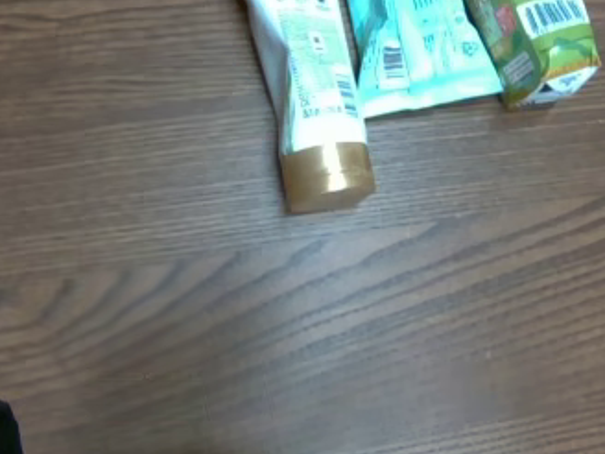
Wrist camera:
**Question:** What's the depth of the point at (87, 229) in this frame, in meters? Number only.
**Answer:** 0.339

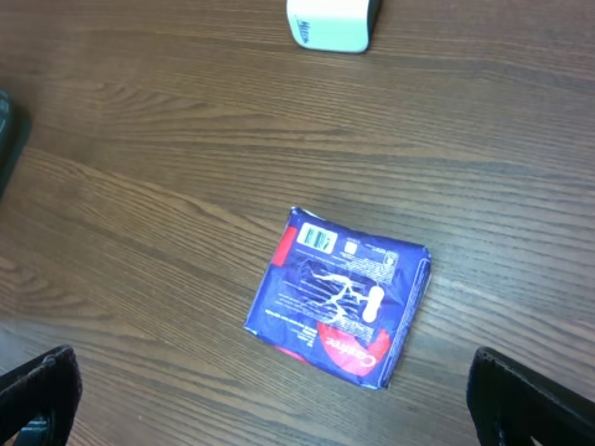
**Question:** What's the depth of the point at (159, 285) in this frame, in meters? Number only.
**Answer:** 0.455

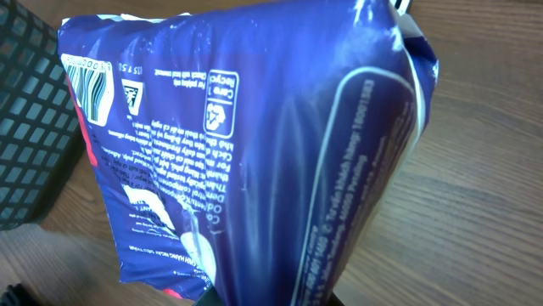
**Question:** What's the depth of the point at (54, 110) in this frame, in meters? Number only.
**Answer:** 0.462

